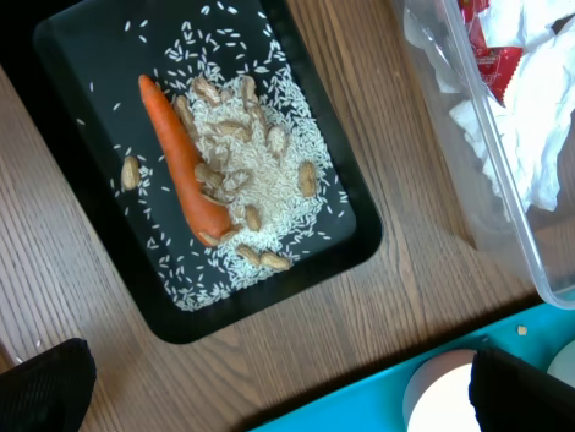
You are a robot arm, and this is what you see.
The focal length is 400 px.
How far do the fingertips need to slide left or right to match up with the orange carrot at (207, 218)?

59 millimetres left

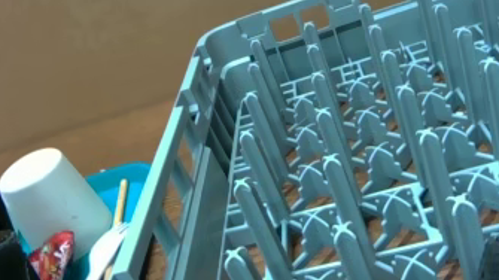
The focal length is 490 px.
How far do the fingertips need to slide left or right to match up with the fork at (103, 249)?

125 millimetres left

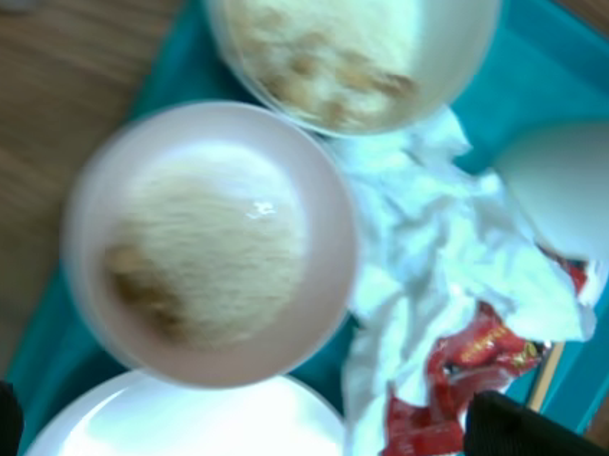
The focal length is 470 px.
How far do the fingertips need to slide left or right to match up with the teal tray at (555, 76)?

168 millimetres right

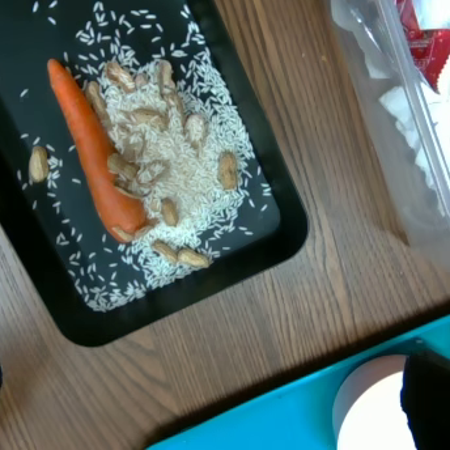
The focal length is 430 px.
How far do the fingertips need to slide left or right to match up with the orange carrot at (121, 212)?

59 millimetres left

